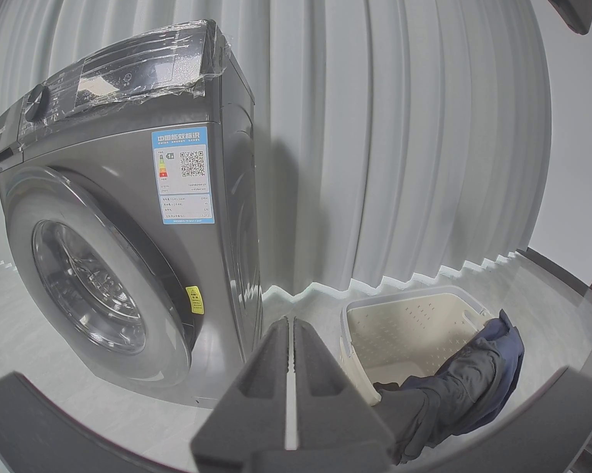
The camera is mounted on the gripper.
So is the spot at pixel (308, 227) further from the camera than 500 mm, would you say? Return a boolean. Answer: True
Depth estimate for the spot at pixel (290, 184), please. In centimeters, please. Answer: About 74.9 cm.
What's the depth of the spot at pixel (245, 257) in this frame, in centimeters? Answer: About 38.2 cm.
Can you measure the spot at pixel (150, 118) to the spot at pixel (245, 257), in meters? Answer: About 0.281 m.
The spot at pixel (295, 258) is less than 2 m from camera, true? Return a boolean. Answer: True
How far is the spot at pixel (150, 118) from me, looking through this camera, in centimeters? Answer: About 16.3 cm.
